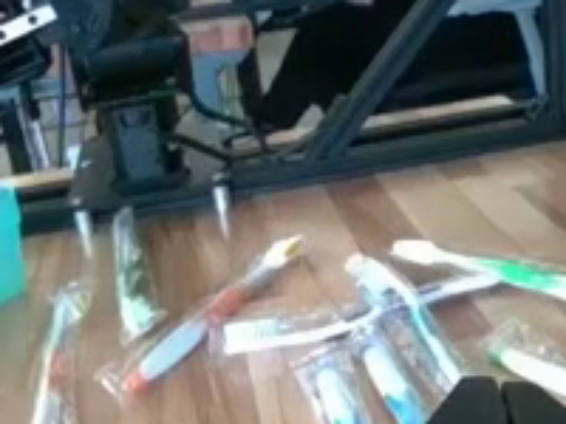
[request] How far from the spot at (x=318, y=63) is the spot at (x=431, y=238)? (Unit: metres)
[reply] approximately 1.344 m
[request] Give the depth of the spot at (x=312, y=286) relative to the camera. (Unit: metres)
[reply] approximately 0.578 m
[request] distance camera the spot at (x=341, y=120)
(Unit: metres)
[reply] approximately 0.771 m
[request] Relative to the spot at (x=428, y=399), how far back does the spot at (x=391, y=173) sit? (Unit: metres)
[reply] approximately 0.341 m
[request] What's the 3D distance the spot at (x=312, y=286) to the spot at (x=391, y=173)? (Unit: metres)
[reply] approximately 0.216 m
